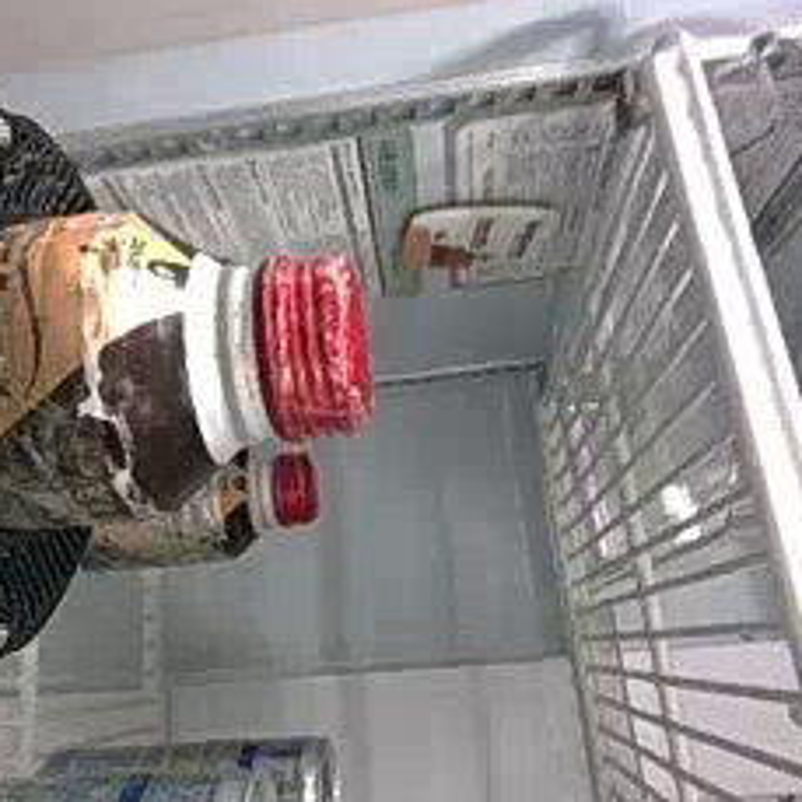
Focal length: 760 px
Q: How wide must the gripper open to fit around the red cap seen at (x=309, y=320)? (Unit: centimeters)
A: 1.8 centimeters
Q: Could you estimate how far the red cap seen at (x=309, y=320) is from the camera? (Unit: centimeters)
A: 12.8 centimeters
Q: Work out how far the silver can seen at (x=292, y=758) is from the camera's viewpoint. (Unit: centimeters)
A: 33.2 centimeters
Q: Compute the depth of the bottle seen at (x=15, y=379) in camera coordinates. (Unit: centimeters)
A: 12.9 centimeters
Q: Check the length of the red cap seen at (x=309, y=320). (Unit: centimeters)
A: 3.0 centimeters
